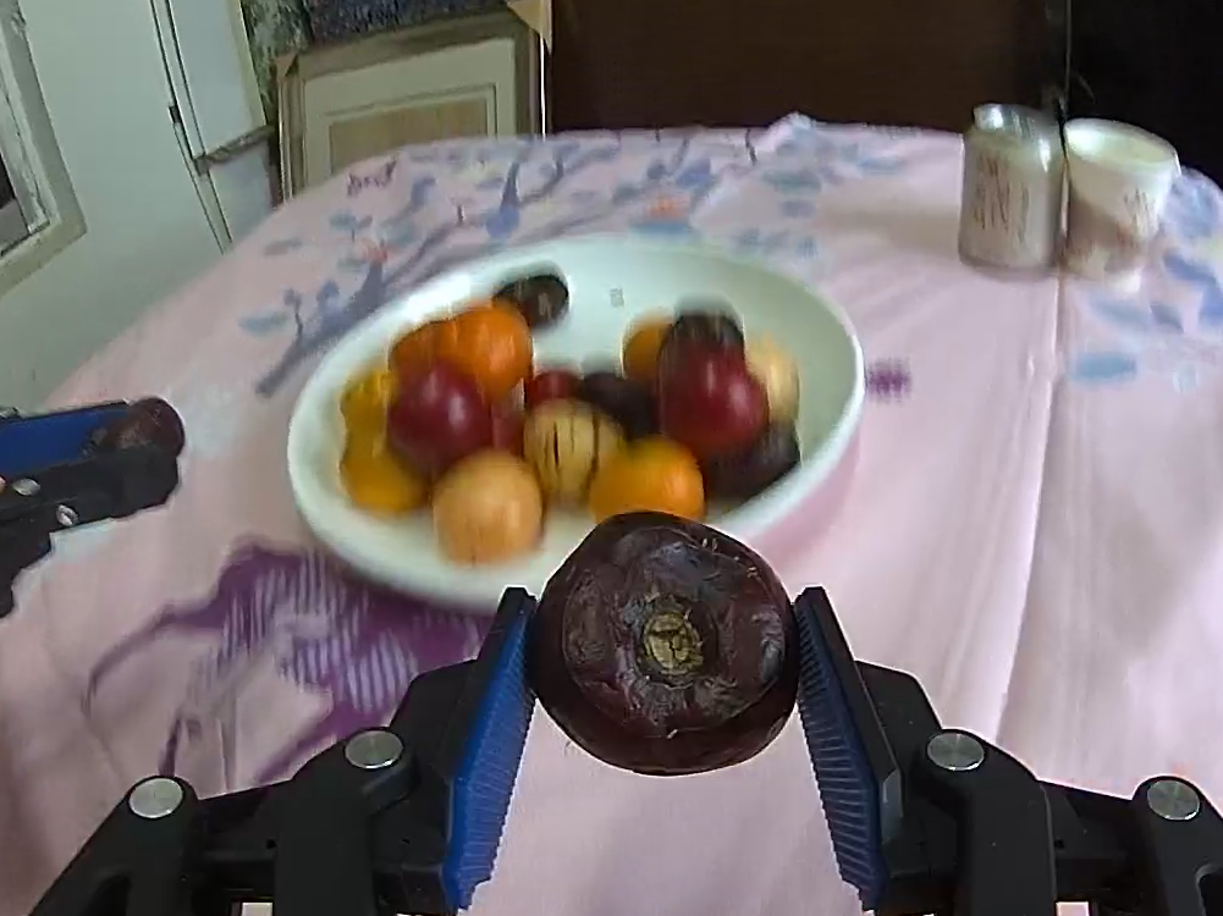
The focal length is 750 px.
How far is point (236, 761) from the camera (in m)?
0.22
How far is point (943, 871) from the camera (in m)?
0.06
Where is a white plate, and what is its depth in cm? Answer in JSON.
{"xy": [618, 283], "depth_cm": 42.2}
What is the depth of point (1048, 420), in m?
0.31
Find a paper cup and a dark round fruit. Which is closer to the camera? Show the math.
Paper cup: at (1122, 172), depth ≈ 34.3 cm
Dark round fruit: at (660, 641), depth ≈ 10.4 cm
Comparison: 10.4 < 34.3
Closer: dark round fruit
